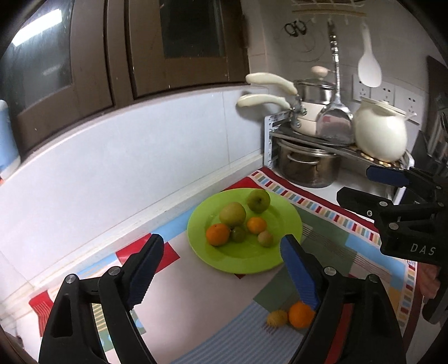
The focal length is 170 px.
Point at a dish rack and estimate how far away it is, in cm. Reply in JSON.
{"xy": [276, 124], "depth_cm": 44.4}
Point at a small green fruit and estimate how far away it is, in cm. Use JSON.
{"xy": [238, 234], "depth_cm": 29.1}
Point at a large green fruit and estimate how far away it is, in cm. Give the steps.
Position in the image: (232, 215)
Endpoints: (220, 221), (244, 209)
Span in the image = √((244 − 220)² + (221 − 209)²) = 27 px
True span ≈ 4.9 cm
Distance = focal length × true span / span in the image = 170 × 4.9 / 27 = 30.9 cm
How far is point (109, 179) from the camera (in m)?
0.245
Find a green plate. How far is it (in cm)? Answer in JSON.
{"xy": [246, 257], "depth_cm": 26.9}
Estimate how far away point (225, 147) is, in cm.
40.8
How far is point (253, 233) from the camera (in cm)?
31.0
